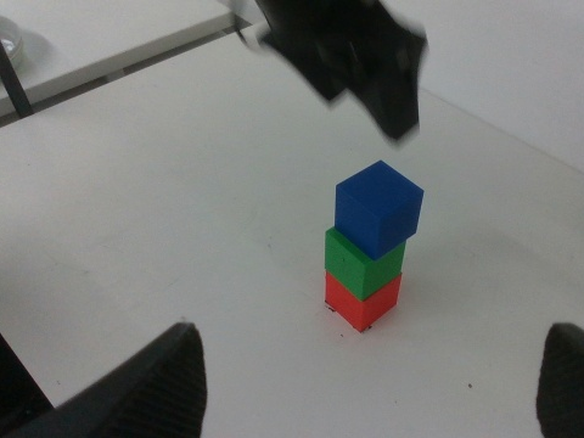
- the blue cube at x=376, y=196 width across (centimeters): 7
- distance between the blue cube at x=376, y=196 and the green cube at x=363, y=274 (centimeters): 7
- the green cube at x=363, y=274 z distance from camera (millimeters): 450
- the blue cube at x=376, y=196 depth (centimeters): 42
